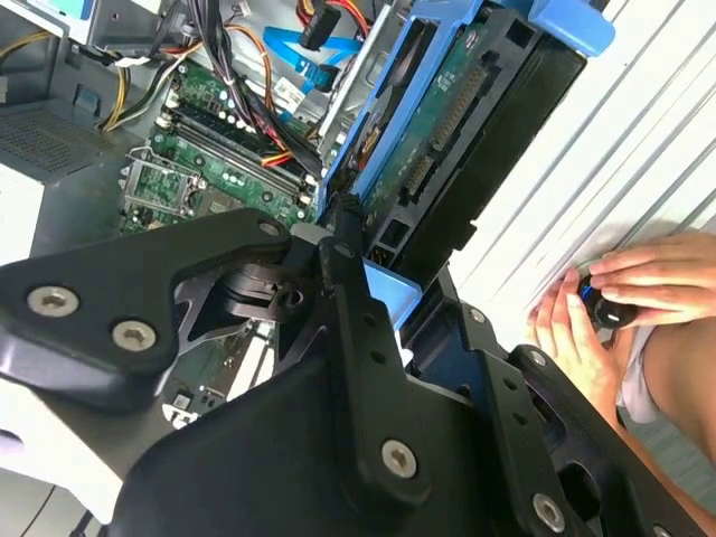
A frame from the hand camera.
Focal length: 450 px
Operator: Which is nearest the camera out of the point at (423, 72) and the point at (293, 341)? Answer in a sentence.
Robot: That would be the point at (293, 341).
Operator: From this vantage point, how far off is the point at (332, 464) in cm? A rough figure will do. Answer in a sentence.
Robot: It's roughly 6 centimetres from the lens.
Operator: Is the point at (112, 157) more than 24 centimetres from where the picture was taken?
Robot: Yes
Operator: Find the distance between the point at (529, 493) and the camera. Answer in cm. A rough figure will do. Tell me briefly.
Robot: Looks like 7 centimetres.
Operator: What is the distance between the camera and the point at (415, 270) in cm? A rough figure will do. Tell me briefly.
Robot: About 13 centimetres.
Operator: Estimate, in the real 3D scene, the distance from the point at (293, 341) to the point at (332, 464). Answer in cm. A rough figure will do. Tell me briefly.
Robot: Roughly 5 centimetres.
